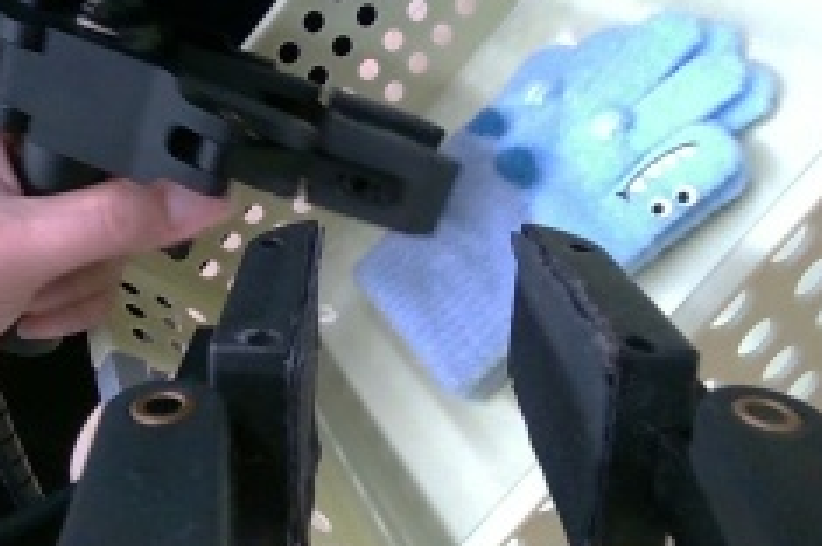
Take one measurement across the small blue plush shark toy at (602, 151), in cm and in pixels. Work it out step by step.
Real size ≈ 13.6 cm
Edge pixels: (388, 322), (738, 43)
Size in pixels = √((738 − 388)² + (322 − 43)²) = 448 px
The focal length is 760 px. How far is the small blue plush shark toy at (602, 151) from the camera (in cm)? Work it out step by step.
Distance = focal length × real size ÷ size in pixels = 760 × 13.6 ÷ 448 = 23.1 cm
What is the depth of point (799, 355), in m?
0.150
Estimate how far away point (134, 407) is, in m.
0.070
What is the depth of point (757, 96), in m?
0.215
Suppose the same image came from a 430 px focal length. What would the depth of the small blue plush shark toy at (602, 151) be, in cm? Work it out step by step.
Distance = focal length × real size ÷ size in pixels = 430 × 13.6 ÷ 448 = 13.1 cm
